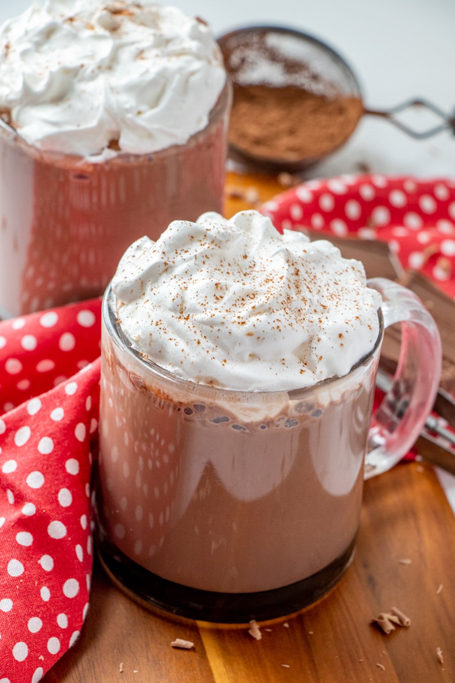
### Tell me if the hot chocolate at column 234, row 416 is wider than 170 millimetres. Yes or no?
no

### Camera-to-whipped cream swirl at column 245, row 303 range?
367 millimetres

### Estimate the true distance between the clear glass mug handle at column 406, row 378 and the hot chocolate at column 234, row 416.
108 millimetres

